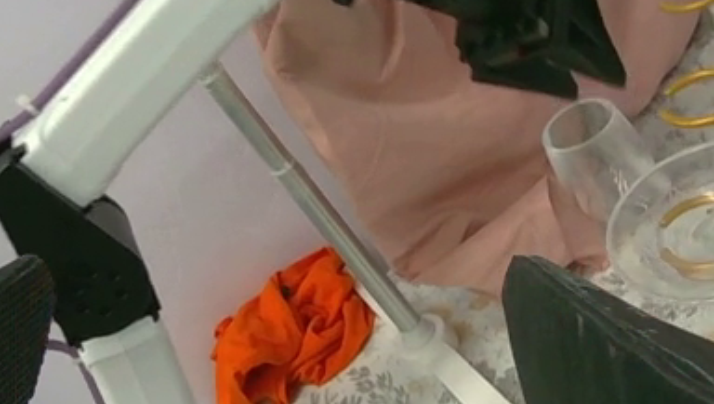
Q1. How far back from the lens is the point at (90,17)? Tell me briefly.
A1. Around 0.764 m.

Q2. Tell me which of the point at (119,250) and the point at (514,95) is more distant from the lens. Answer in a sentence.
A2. The point at (514,95) is further.

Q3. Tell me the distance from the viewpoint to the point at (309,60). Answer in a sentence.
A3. I'd say 0.628 m.

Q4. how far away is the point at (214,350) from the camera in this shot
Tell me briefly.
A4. Maybe 0.893 m.

